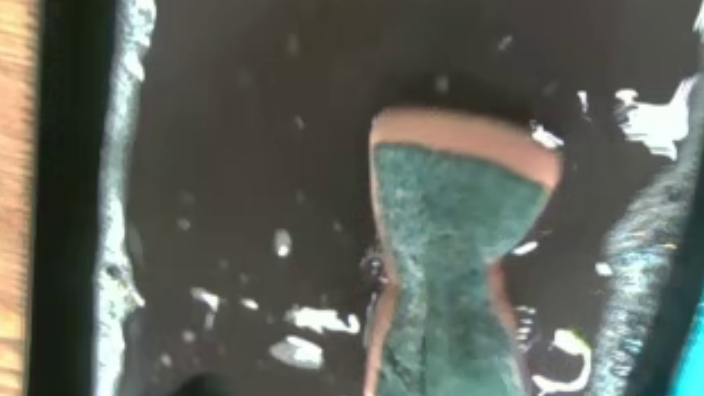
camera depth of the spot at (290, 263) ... 25 centimetres.
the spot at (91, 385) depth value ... 28 centimetres.
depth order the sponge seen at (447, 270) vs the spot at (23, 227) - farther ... The spot at (23, 227).
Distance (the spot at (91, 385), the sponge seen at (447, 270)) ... 14 centimetres.
